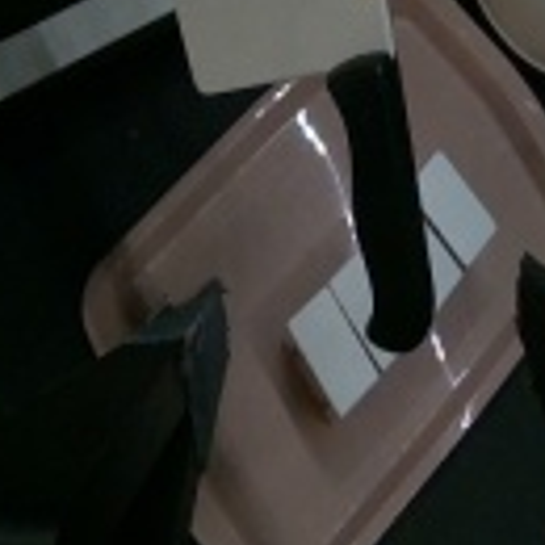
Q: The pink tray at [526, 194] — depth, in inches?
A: roughly 14.4 in
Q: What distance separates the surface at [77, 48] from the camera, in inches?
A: roughly 14.3 in
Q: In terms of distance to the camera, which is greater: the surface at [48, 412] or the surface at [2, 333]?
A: the surface at [2, 333]
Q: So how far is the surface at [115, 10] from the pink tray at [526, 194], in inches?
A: roughly 9.6 in
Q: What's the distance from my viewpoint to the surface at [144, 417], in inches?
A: roughly 4.0 in
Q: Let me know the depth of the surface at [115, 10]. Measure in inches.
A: roughly 14.4 in
